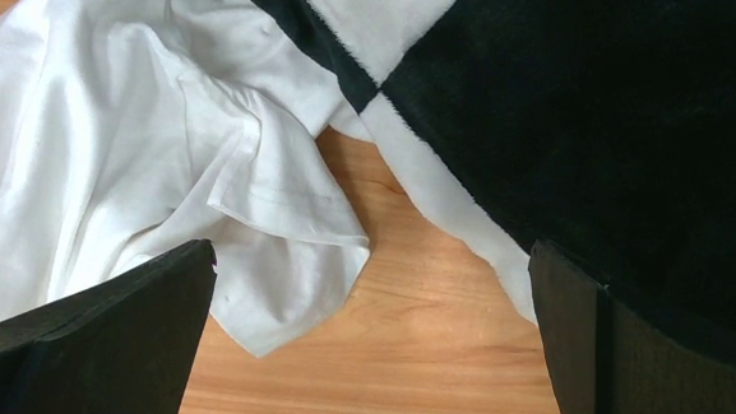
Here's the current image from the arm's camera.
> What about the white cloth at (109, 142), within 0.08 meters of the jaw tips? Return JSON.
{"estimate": false}
